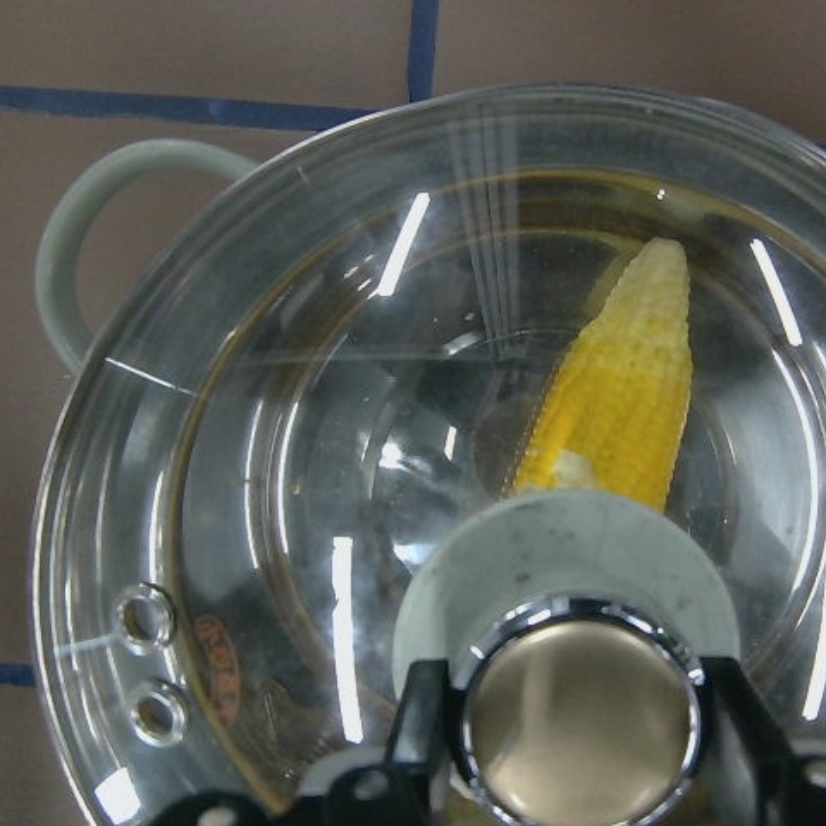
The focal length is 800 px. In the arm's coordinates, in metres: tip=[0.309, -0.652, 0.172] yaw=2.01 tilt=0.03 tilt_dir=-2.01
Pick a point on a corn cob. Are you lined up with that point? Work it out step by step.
Corn cob: pixel (610, 422)
Spot straight below the gripper: (573, 706)
Gap right in the picture ≈ 0.016 m
Gap up in the picture ≈ 0.050 m
Picture right, in the arm's axes = (cos(yaw), sin(yaw)) = (cos(2.01), sin(2.01)) = (-0.425, 0.905)
Picture up, in the arm's axes = (-sin(yaw), cos(yaw)) = (-0.905, -0.425)
Move = gap right × picture right + gap up × picture up = 0.016 × (-0.425, 0.905) + 0.050 × (-0.905, -0.425) = (-0.052, -0.007) m
Goal = tip + move = (0.309, -0.652) + (-0.052, -0.007) = (0.257, -0.659) m
Length of the move = √((-0.052)² + (-0.007)²) = 0.052 m
Lined up (within 0.02 m)? 0.052 ≥ 0.02, so no
